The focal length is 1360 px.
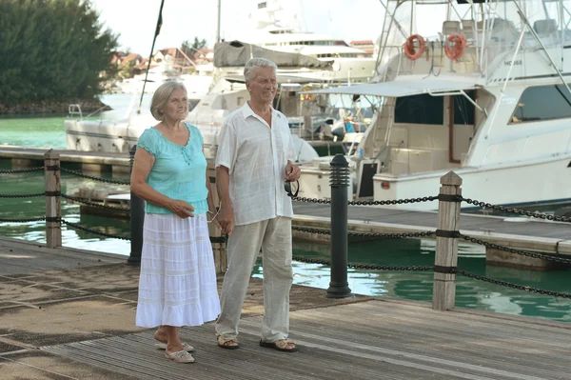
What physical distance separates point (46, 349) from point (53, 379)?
0.99 meters

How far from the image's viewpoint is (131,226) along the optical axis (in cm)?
1424

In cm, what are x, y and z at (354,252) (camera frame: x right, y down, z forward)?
(122, 111, 2395)

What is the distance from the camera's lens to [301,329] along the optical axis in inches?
390

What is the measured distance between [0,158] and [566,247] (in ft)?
109

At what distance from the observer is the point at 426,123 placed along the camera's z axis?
28.4 metres

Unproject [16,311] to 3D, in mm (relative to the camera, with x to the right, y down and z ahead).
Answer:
(-2070, 938, 10468)

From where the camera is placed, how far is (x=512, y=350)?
920cm

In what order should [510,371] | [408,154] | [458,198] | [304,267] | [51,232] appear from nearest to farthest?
[510,371], [458,198], [51,232], [304,267], [408,154]

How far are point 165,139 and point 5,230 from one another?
20.3m

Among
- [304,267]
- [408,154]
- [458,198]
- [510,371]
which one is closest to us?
[510,371]

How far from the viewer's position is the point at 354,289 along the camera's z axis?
19.4m

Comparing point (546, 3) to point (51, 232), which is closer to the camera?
point (51, 232)

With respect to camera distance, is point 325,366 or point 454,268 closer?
point 325,366

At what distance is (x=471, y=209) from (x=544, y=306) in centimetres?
820

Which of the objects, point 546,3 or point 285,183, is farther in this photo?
point 546,3

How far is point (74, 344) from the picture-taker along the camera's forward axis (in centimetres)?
904

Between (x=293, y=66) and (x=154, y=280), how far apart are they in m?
42.3

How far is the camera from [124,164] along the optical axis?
135ft

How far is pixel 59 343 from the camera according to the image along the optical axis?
9074 mm

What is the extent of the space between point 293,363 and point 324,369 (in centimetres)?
27

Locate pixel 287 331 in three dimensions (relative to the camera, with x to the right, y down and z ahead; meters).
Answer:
(0.02, 0.94, 8.97)

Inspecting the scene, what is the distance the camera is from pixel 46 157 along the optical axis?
15.3 m
